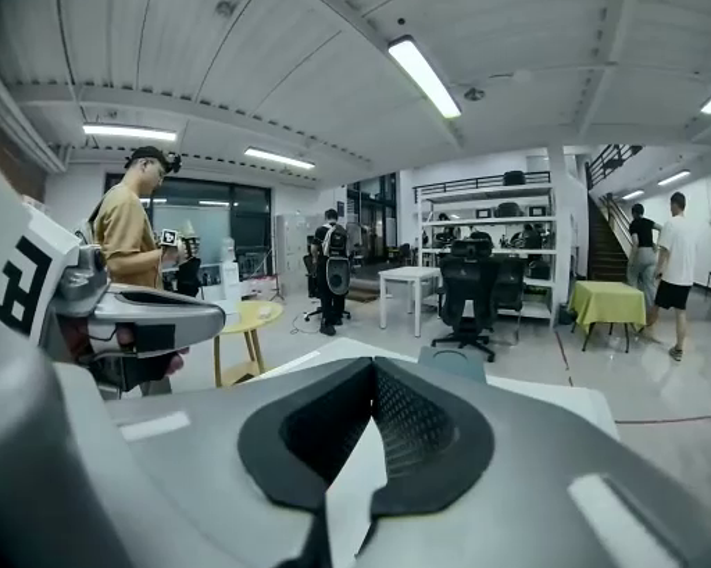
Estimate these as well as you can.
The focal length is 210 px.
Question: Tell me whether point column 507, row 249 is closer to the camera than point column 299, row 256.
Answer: Yes

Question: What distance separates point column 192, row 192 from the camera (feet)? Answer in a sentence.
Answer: The distance from the camera to point column 192, row 192 comes out to 11.6ft.

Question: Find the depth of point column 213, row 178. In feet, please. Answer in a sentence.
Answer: Along the camera's viewing axis, point column 213, row 178 is 11.9ft out.

